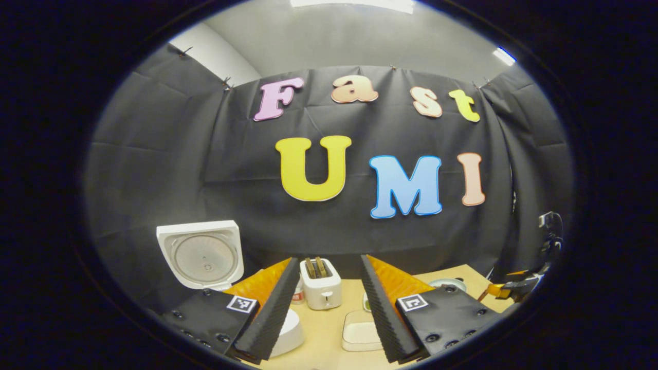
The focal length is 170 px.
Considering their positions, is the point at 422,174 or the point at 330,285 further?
the point at 422,174

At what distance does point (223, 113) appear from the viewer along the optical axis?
32.25 inches

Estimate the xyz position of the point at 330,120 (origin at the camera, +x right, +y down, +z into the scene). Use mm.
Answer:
(5, -391, 758)

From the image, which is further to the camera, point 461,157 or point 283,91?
point 283,91

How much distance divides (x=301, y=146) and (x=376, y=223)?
1.798 ft

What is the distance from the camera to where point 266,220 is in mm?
773

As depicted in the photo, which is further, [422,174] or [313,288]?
[422,174]

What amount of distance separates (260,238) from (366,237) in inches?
21.24

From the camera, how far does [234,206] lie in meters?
0.78

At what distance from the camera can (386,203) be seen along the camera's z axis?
2.385 ft

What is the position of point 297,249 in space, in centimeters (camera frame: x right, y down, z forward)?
(-15.8, 34.5, 76.3)

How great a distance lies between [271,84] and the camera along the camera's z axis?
798 mm

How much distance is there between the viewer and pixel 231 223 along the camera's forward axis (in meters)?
0.42

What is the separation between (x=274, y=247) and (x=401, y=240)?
64.3 centimetres

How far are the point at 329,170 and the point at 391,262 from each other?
608mm

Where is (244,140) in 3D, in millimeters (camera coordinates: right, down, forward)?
(-480, -315, 802)

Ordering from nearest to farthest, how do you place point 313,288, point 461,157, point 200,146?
point 313,288, point 461,157, point 200,146

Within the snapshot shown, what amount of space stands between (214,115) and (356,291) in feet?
4.75

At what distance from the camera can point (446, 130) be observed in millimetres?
657

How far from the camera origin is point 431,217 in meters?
0.68

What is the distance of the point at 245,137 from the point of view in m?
0.80

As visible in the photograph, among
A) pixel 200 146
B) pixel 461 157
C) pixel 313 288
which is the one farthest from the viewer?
pixel 200 146

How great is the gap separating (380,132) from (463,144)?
0.50 meters
